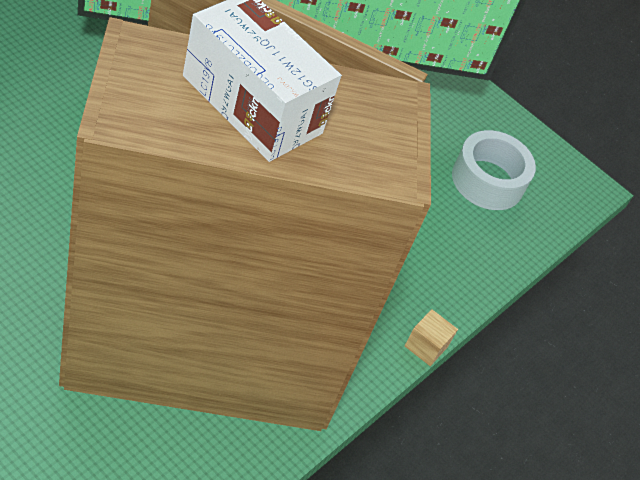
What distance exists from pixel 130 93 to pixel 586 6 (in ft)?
7.14

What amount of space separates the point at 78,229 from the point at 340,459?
1037mm

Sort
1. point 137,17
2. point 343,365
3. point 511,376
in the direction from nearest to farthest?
point 343,365 → point 137,17 → point 511,376

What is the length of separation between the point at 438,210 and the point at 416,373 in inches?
10.59

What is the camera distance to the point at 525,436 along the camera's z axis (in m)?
2.05

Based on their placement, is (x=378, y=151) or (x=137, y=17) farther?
(x=137, y=17)

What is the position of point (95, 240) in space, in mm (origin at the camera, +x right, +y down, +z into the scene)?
(-206, 0, 1022)

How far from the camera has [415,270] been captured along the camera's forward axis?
56.96 inches

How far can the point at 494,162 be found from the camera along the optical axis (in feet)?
5.24

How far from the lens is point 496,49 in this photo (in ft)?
5.02

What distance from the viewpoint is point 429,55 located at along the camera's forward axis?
1539mm

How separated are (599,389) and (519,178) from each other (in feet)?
2.55

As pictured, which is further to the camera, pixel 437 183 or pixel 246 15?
pixel 437 183

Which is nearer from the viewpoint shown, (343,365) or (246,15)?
(246,15)

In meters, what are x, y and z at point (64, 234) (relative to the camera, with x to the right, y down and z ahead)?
(-0.312, -0.007, 1.360)

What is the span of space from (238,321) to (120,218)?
181mm

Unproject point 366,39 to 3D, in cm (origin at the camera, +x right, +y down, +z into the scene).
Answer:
(6.3, -27.2, 151.4)

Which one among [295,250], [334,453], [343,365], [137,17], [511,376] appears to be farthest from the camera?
[511,376]

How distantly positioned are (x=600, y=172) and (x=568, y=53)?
1.21 meters

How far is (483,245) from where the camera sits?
1499 millimetres

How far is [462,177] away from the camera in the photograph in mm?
1535

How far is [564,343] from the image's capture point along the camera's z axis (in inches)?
86.72

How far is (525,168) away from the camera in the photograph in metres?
1.54
